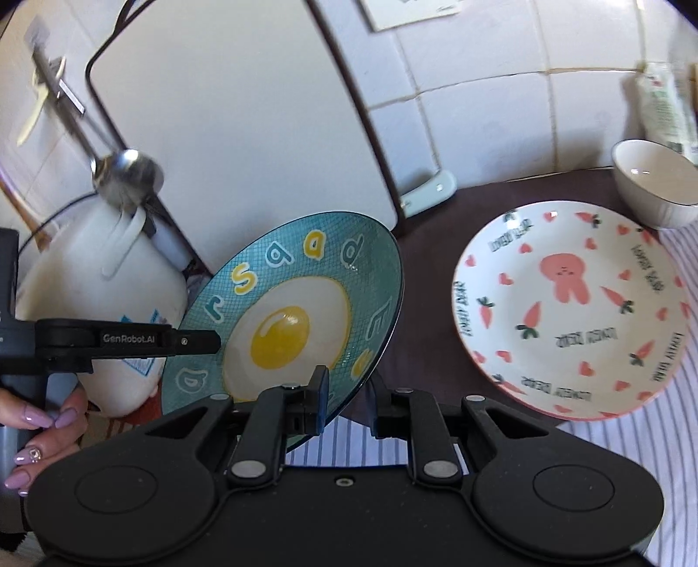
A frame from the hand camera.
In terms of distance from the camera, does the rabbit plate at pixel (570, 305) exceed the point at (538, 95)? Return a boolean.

false

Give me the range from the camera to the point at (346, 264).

20.7 cm or so.

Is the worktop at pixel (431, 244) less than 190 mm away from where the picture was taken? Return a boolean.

false

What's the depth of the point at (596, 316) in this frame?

Maybe 18.7 cm.

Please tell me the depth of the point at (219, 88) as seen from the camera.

Its depth is about 24.8 cm.

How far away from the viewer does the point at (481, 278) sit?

Roughly 23.9 cm.

